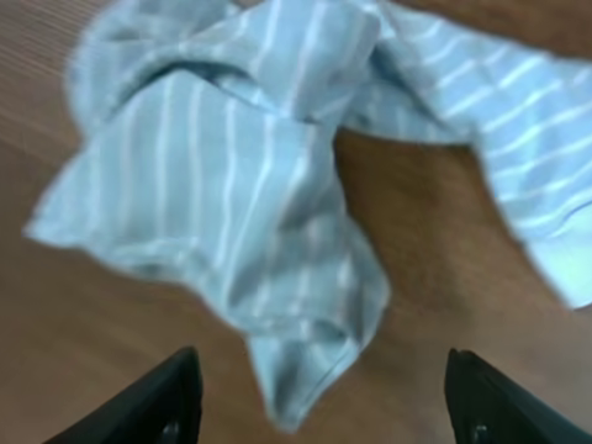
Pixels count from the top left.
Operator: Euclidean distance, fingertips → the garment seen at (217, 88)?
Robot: About 73 millimetres
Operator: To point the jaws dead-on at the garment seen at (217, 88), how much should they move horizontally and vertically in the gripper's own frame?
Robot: Left by 29 millimetres, then up by 60 millimetres
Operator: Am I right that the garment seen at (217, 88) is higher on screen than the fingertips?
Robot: Yes
